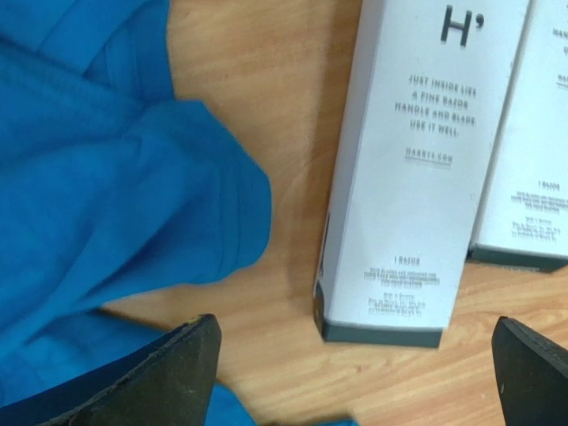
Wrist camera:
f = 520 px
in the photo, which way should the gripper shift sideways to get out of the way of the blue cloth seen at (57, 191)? right
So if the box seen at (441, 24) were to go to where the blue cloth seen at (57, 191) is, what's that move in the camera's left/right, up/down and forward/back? 5.2 inches left / 2.4 inches down / 0.4 inches back
